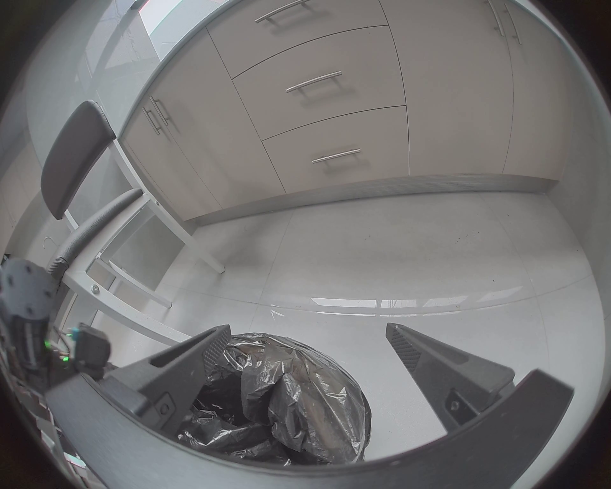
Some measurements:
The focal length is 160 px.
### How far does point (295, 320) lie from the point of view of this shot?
408 millimetres

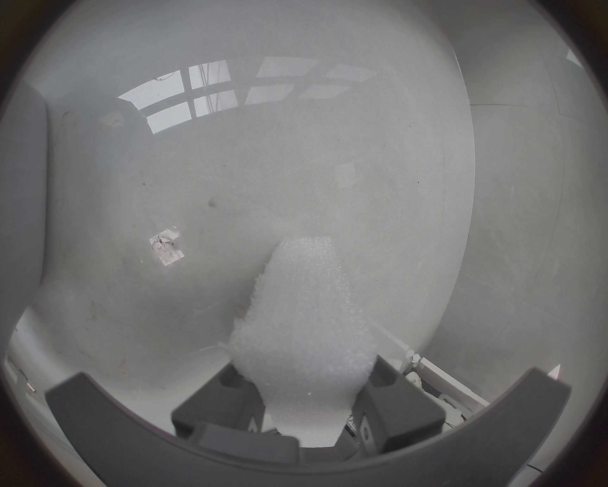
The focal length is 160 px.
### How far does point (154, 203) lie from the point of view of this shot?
69 millimetres

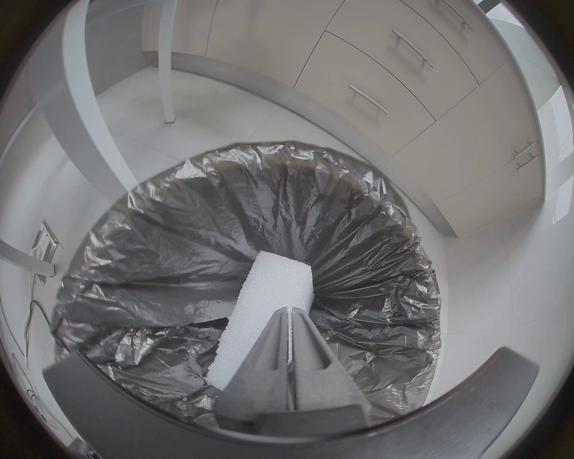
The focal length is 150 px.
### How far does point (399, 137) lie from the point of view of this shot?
432 millimetres

